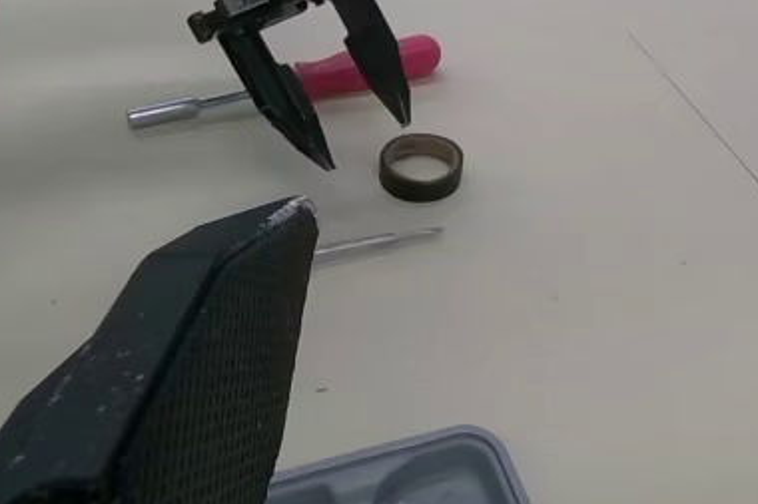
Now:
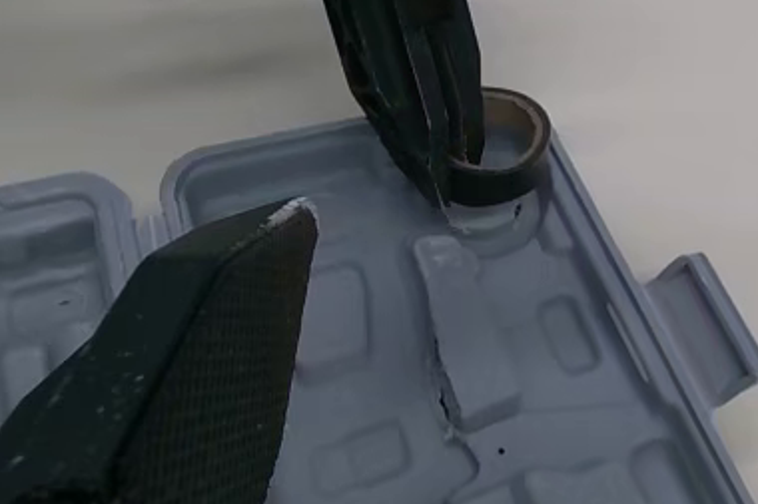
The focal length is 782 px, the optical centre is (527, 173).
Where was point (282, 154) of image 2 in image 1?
out of view
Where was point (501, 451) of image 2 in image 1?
out of view
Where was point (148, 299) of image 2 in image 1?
on the gripper
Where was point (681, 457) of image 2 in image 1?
out of view
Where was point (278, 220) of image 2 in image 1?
on the gripper
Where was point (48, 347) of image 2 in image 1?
out of view
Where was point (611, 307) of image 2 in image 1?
out of view
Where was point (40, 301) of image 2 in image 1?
out of view
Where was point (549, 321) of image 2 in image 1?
out of view
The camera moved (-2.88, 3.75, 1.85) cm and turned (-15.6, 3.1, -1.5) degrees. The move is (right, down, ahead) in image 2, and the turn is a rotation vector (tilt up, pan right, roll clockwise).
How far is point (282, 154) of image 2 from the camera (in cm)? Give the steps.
Match in image 1: out of view, so can't triangulate
Depth by eye ≈ 23.2 cm
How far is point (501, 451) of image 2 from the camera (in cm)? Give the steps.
Match in image 1: out of view, so can't triangulate
Depth by eye ≈ 20.3 cm
